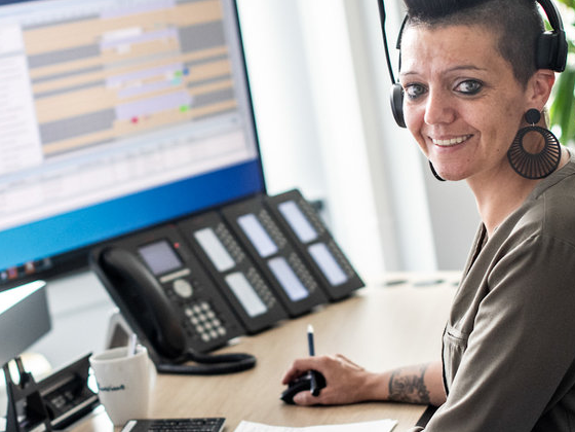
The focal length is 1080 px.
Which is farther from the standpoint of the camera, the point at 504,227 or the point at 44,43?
the point at 44,43

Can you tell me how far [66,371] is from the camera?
1624 mm

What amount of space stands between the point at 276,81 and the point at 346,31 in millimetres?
275

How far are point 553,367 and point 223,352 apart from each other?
2.57ft

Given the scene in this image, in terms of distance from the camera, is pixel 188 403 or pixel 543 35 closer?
pixel 543 35

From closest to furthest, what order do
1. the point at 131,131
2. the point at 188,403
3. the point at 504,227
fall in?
the point at 504,227 < the point at 188,403 < the point at 131,131

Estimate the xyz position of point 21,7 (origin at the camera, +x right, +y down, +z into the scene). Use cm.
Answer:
(-43, -34, 173)

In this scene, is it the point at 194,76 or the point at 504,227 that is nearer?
the point at 504,227

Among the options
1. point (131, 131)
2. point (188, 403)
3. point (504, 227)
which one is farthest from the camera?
point (131, 131)

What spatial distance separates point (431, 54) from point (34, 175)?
2.46ft

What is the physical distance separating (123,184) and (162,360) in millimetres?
329

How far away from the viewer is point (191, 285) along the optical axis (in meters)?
1.88

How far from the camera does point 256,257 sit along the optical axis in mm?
2005

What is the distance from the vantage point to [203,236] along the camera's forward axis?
78.0 inches

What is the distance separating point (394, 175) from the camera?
3.12 meters

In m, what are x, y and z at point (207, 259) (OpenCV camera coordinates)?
(-0.14, 0.08, 1.94)

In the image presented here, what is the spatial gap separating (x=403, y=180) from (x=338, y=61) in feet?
1.27

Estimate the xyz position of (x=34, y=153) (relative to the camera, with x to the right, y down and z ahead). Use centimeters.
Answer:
(-42, -10, 175)

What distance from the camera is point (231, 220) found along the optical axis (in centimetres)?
204

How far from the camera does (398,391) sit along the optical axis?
1.55 meters

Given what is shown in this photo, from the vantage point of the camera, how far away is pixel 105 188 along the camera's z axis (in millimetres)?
1867

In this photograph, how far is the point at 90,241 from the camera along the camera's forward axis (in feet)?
6.03

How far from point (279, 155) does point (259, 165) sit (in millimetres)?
1027
